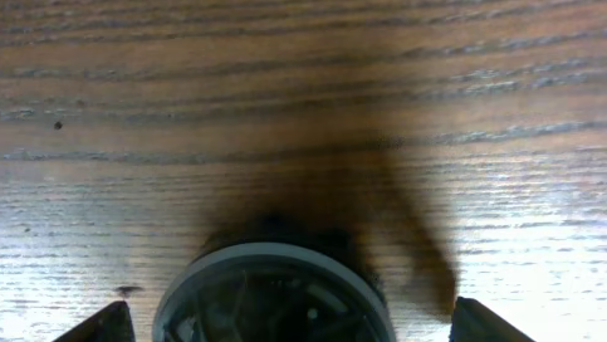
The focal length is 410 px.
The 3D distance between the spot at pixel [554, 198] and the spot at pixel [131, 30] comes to 10.3 cm.
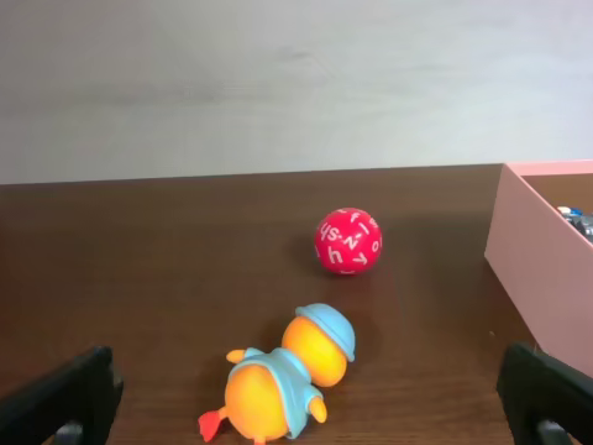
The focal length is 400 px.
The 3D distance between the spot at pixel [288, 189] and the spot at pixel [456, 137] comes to 27.0 cm.
